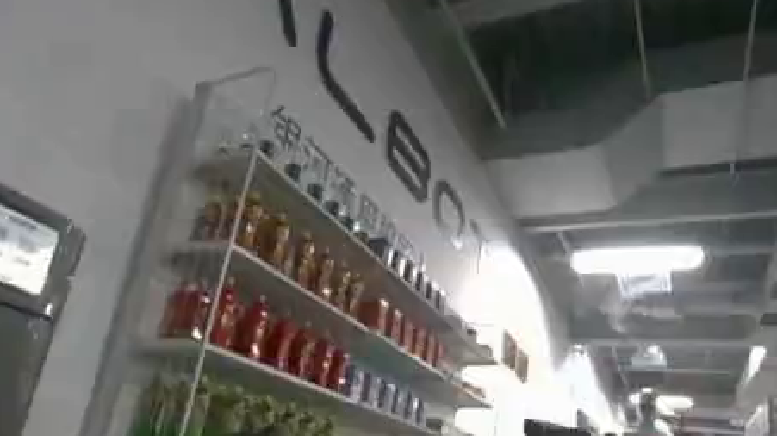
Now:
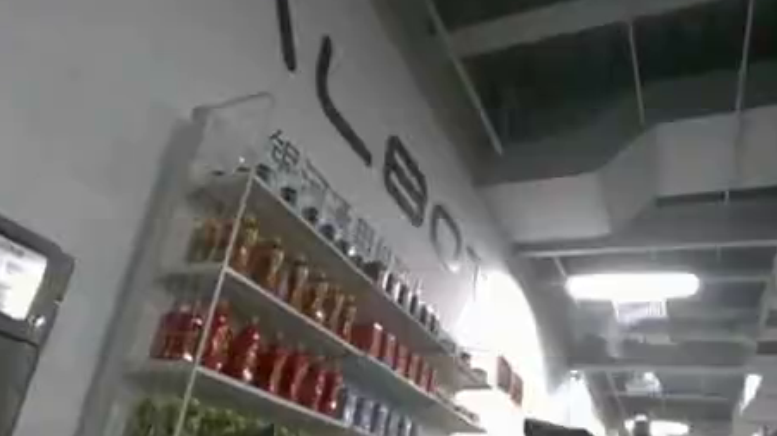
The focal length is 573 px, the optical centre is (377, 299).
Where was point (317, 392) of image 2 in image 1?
[325, 368]
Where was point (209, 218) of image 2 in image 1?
[213, 195]
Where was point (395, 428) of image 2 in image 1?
[402, 403]
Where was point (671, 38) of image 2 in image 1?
[677, 5]
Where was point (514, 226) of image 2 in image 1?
[518, 201]
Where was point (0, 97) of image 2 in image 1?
[0, 75]
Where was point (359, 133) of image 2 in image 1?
[360, 108]
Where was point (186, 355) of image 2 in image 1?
[195, 333]
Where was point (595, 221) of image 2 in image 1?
[599, 195]
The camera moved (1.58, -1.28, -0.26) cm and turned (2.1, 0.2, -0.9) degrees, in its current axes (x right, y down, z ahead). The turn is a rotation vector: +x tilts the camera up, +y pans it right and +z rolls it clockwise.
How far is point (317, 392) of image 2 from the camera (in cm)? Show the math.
Same point in image 1: (325, 368)
Lens distortion: small
Without the rotation = (325, 368) rotated by (-2.1, -0.2, 0.9) degrees = (321, 389)
Shift in x = 321 - 317 = 4 px, too small to triangulate
Estimated depth ≈ 230.1 cm
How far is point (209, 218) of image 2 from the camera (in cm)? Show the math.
Same point in image 1: (213, 195)
Lens distortion: small
Without the rotation = (213, 195) rotated by (-2.1, -0.2, 0.9) degrees = (213, 214)
Shift in x = 213 - 209 = 4 px, too small to triangulate
Estimated depth ≈ 201.1 cm
